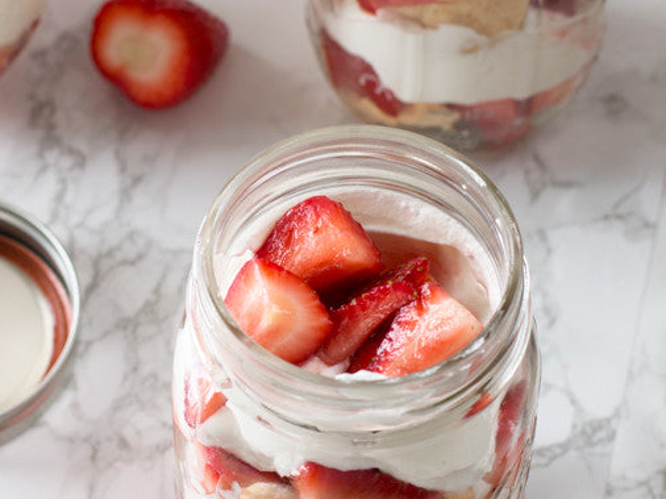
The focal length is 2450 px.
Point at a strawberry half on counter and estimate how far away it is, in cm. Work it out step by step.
Position in the image: (157, 46)
Edge pixels: (91, 37), (223, 55)
Span in pixels = √((223 - 91)² + (55 - 37)²) = 133 px
Real span ≈ 3.8 cm
Distance = focal length · real span / span in pixels = 2450 · 3.8 / 133 = 70.0 cm
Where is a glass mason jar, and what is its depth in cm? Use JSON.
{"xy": [354, 425], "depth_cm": 52.9}
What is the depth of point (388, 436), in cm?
53.1
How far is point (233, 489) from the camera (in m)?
0.555
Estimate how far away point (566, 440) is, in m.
0.651
